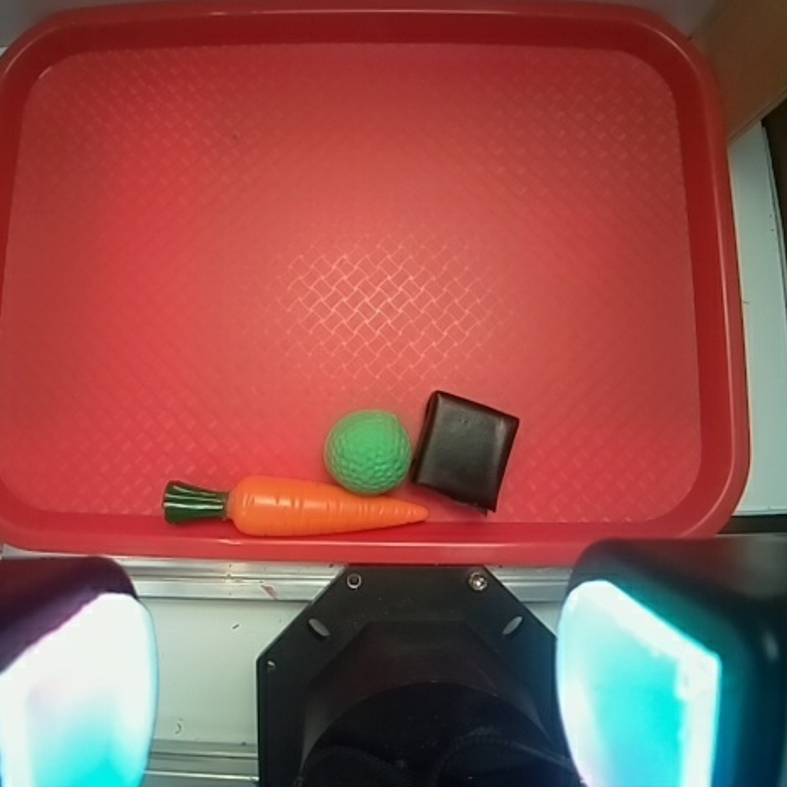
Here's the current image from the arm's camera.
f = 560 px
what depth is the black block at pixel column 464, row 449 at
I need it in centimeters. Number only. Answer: 27.1
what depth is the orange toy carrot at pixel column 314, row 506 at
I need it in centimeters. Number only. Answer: 26.7
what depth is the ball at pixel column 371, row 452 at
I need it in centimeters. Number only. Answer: 26.5
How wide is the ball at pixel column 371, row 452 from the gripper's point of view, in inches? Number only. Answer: 1.7
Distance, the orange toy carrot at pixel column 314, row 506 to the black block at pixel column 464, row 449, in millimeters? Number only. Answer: 78
